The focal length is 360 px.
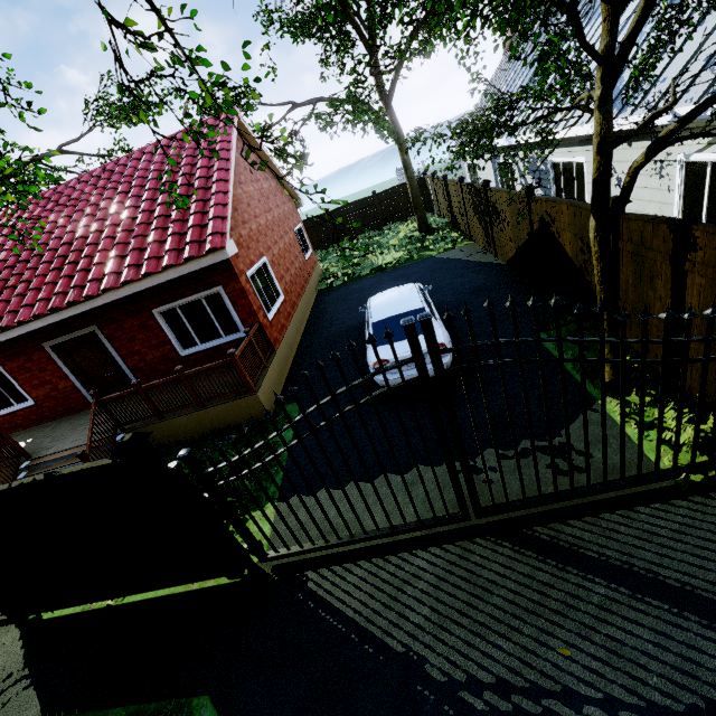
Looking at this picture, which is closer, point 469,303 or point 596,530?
point 596,530

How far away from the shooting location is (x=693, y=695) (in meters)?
2.83

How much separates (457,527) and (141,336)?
8.99 metres

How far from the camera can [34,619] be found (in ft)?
18.7

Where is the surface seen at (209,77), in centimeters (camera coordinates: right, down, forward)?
(-170, -322, 412)

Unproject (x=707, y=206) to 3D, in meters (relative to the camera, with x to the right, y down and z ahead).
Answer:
(5.97, -2.59, 6.11)

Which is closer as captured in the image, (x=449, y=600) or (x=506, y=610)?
(x=506, y=610)

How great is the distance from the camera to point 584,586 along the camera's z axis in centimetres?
366

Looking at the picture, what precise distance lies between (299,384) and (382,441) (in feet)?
11.6

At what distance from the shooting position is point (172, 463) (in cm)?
426

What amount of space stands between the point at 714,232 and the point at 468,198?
36.3 feet

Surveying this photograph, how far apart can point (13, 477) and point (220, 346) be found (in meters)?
5.68

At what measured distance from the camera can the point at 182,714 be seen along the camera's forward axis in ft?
12.8

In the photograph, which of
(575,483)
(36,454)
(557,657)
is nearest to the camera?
(557,657)

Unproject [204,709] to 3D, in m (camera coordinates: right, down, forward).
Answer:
(-1.66, 3.80, 3.86)

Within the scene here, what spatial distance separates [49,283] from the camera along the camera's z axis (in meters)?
9.03

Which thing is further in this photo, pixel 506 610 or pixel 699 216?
pixel 699 216

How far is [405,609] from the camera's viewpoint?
4.04 m

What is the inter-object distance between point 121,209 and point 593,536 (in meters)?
12.5

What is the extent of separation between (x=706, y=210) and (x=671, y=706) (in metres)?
7.15

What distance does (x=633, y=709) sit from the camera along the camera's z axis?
2.87 metres

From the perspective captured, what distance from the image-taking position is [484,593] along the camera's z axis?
3.91 metres

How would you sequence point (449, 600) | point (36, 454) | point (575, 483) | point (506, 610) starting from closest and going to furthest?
1. point (506, 610)
2. point (449, 600)
3. point (575, 483)
4. point (36, 454)
